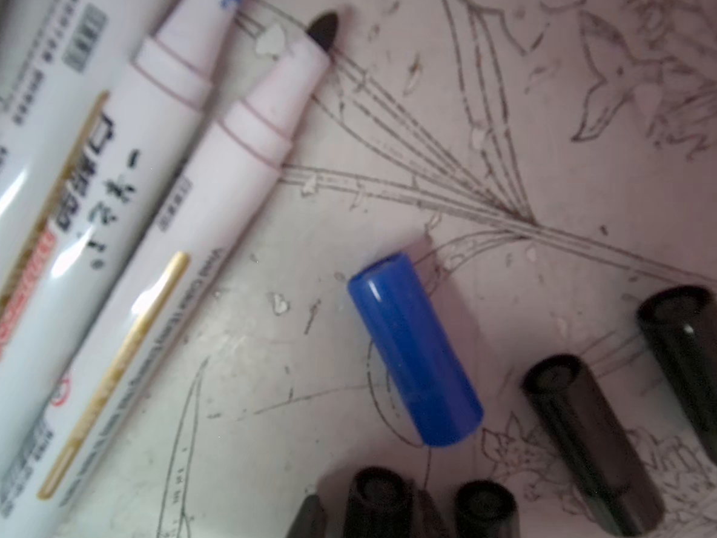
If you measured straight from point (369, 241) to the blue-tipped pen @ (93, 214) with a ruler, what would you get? 4.9 cm
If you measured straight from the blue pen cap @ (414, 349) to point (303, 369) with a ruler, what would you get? 2.7 cm
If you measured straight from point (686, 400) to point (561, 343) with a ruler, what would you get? 2.4 cm
